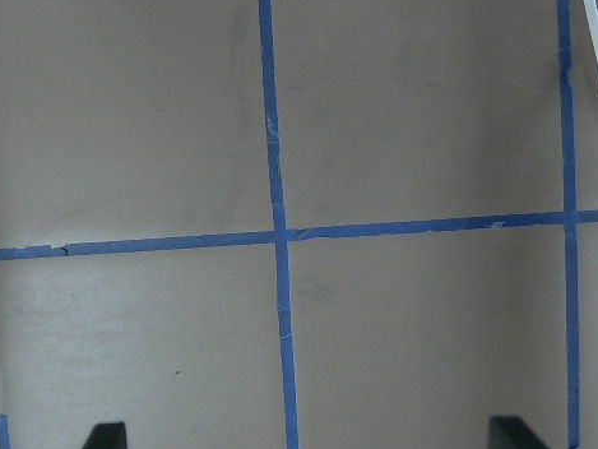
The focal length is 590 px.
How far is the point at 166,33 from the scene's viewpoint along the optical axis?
472 millimetres

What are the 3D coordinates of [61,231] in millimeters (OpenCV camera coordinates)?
(-197, 6, 482)

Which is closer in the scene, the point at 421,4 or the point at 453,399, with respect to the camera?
the point at 421,4

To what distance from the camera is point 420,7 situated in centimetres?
48.0

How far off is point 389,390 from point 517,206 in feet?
0.611

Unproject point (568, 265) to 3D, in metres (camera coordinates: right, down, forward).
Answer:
(0.222, 0.034, 0.505)

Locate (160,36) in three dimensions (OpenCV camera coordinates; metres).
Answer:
(-0.112, -0.152, 0.472)

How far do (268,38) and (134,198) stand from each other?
170 mm

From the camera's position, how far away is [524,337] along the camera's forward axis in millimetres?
509

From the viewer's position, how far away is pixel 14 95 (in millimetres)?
470

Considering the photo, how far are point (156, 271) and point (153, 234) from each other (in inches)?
1.22

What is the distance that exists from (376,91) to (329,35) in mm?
59

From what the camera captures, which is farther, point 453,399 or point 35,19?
point 453,399

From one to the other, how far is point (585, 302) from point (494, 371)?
0.311 ft

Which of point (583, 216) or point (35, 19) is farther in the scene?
point (583, 216)

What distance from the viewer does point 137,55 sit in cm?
47.2

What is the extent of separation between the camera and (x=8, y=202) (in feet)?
1.566

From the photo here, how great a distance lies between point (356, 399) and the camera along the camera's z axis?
0.507 metres

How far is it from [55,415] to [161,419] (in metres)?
0.091

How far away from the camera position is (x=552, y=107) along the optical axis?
19.41 inches

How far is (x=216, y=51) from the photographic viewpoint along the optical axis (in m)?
0.475
